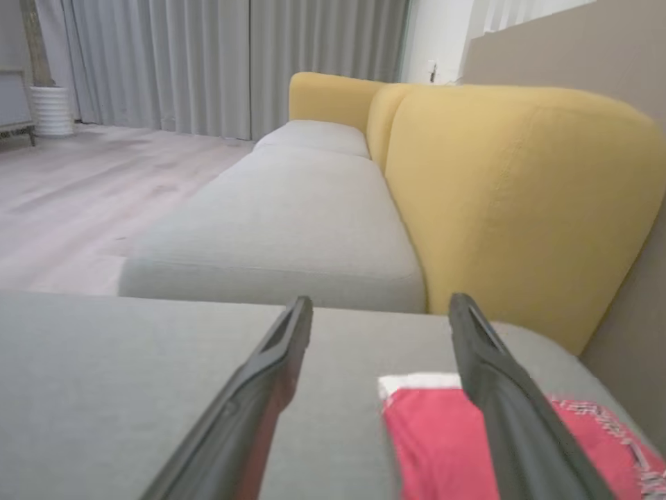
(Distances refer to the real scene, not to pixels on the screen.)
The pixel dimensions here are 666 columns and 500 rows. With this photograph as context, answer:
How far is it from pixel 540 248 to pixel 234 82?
11.796 ft

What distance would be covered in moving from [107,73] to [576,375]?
4.262m

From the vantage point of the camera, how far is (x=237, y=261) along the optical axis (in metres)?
0.624

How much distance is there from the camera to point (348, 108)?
8.800ft

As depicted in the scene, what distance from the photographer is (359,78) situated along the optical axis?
11.343 feet

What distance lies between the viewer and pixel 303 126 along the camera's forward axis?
7.584 feet

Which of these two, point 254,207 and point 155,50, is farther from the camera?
point 155,50

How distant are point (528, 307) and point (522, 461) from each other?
0.582m

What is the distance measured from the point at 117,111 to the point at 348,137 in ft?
8.961

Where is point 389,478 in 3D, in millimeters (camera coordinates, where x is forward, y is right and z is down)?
(238, 41, 170)

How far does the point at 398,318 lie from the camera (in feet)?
1.465

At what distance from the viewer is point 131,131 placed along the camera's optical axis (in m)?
3.519

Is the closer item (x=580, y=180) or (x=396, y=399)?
(x=396, y=399)

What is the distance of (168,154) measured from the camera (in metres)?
2.792

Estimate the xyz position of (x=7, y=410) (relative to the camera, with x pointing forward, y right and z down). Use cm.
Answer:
(27.4, -25.2, 12.4)

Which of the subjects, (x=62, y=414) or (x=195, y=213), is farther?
(x=195, y=213)

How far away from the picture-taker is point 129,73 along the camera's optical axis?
11.347ft
